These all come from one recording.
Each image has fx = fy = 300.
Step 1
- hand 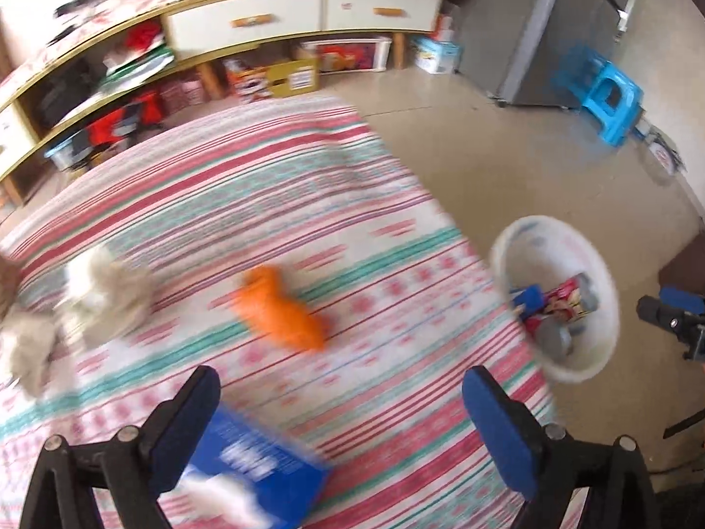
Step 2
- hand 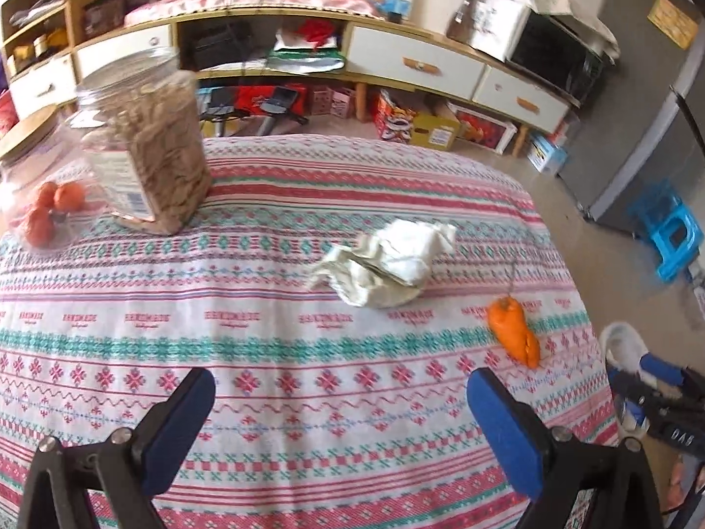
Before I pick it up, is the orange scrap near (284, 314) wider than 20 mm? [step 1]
yes
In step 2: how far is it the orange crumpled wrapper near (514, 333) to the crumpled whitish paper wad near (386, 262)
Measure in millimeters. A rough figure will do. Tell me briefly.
I get 132 mm.
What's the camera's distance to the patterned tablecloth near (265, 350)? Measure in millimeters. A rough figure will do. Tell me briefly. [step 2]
I'd estimate 203 mm.
